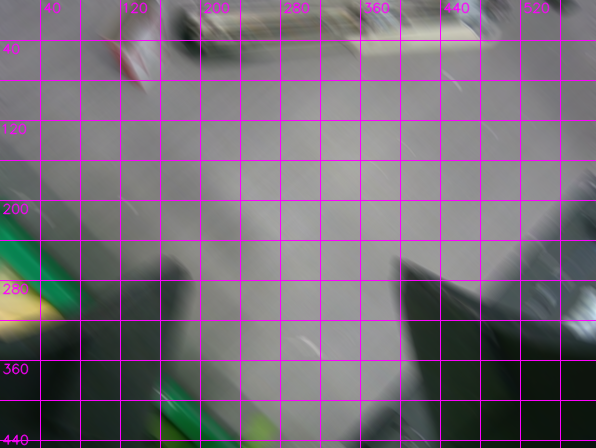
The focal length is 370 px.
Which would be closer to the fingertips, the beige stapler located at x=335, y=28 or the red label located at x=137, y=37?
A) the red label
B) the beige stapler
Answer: A
